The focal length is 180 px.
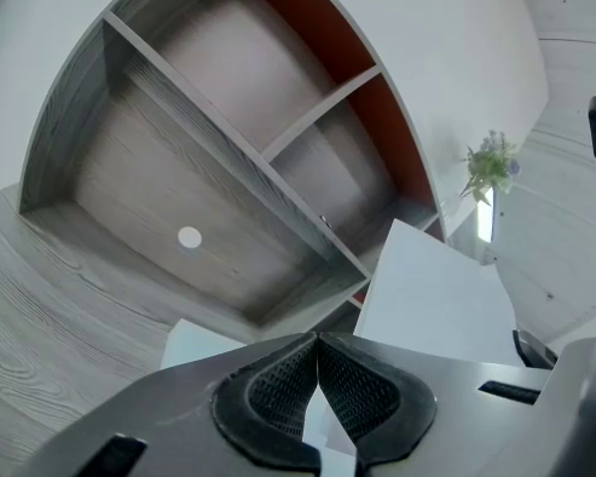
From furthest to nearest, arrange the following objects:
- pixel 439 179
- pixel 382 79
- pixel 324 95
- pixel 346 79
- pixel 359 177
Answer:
pixel 439 179 → pixel 359 177 → pixel 324 95 → pixel 346 79 → pixel 382 79

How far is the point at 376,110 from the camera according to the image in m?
0.267

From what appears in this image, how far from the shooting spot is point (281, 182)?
233mm

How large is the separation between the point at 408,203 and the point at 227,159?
16.36 inches

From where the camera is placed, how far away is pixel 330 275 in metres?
0.449

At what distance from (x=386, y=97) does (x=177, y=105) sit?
1.108 ft

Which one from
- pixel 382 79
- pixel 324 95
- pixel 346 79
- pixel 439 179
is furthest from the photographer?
pixel 439 179

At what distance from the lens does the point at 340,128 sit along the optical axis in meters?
0.338

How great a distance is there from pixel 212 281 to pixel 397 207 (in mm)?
504

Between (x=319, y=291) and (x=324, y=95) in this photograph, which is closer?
(x=324, y=95)

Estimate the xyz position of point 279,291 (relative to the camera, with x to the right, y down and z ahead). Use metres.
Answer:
(-0.051, 0.147, 0.497)

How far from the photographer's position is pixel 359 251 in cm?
43.3

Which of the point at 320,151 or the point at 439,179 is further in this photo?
the point at 439,179

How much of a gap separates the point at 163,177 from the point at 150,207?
0.232 ft

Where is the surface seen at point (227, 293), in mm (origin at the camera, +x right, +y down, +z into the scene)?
(-187, 145, 460)

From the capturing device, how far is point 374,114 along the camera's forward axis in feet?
0.924

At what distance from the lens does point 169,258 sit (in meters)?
0.377

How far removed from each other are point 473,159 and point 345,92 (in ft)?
1.461

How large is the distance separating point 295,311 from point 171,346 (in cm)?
29.6

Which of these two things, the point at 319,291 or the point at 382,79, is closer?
the point at 382,79

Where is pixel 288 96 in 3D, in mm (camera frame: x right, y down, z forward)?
(-21, -260, 288)

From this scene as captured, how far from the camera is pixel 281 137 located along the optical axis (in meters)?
0.213

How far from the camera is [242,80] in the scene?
25.9 centimetres
